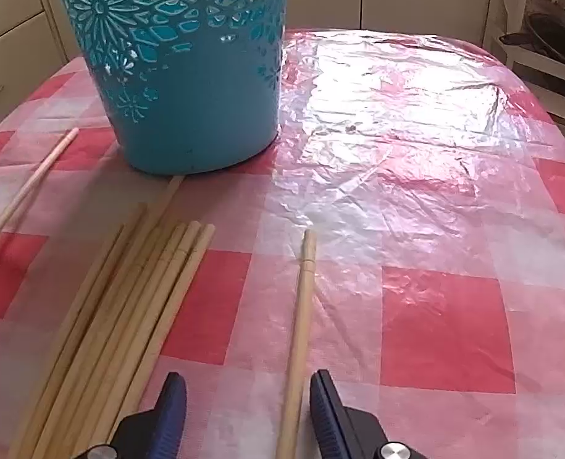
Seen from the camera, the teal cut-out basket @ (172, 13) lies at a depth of 13 cm.
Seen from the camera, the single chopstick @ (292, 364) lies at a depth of 13 cm.
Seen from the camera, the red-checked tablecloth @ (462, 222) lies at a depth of 18 cm.
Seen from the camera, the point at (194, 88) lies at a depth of 16 cm.
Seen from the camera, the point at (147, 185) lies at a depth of 21 cm.
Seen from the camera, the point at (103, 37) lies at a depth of 14 cm.
